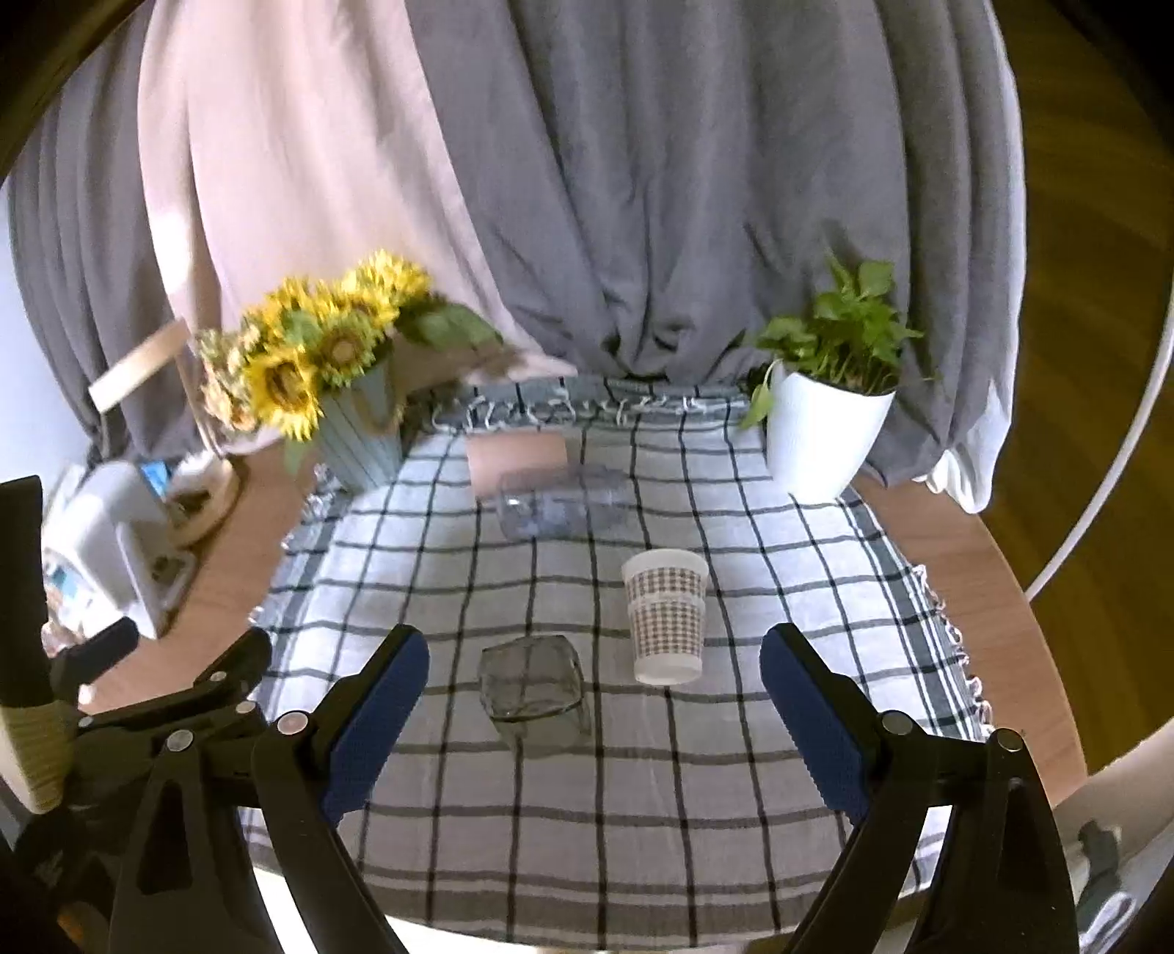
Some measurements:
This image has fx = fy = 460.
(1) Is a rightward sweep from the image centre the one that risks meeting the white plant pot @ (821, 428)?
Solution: yes
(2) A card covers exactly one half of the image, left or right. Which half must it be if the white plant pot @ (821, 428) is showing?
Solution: left
